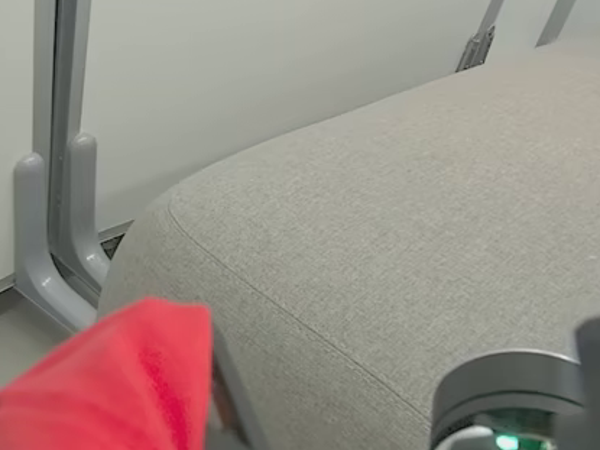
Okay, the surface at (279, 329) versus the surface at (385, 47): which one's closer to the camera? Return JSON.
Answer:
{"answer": "surface at (279, 329)"}
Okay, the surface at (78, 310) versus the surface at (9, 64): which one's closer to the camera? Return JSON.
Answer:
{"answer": "surface at (9, 64)"}
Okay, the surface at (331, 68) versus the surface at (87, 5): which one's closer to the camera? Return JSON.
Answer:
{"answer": "surface at (87, 5)"}
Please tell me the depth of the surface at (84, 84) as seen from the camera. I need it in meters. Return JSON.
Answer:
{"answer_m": 0.763}
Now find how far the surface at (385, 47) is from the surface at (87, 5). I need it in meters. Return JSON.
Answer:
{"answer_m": 0.701}
